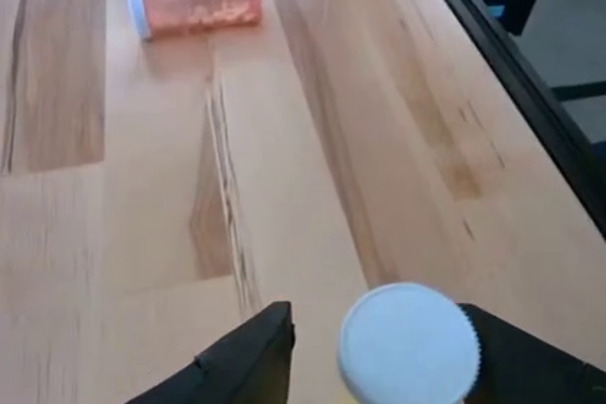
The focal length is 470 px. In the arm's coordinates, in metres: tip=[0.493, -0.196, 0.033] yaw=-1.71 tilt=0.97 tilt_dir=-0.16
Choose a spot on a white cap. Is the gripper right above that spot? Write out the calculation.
White cap: at (407, 352)
Spot straight below the gripper: (380, 326)
Gap right in the picture ≈ 0.001 m
Gap up in the picture ≈ -0.016 m
Picture right, in the arm's axes = (cos(yaw), sin(yaw)) = (cos(-1.71), sin(-1.71)) = (-0.139, -0.990)
Picture up, in the arm's axes = (-sin(yaw), cos(yaw)) = (0.990, -0.139)
Move = gap right · picture right + gap up · picture up = 0.001 · (-0.139, -0.990) + (-0.016) · (0.990, -0.139) = (-0.016, 0.001) m
New position = tip + move = (0.493, -0.196) + (-0.016, 0.001) = (0.477, -0.195) m
Length of the move = √((-0.016)² + 0.001²) = 0.016 m
Lined up (within 0.02 m)? 0.016 < 0.02, so yes
